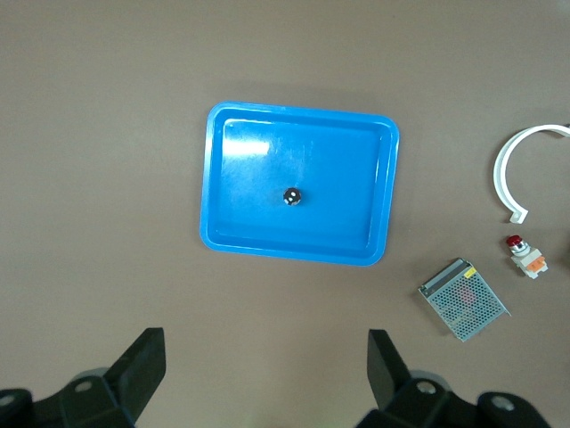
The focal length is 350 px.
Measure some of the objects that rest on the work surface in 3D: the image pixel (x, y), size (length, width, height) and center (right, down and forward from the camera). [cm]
metal power supply: [459, 293]; [12.7, 10.0, 4.2]; [32.3, 15.6, 62.9] cm
blue plastic tray: [295, 183]; [33.1, 26.2, 3.2]; [2.2, -5.2, 62.1] cm

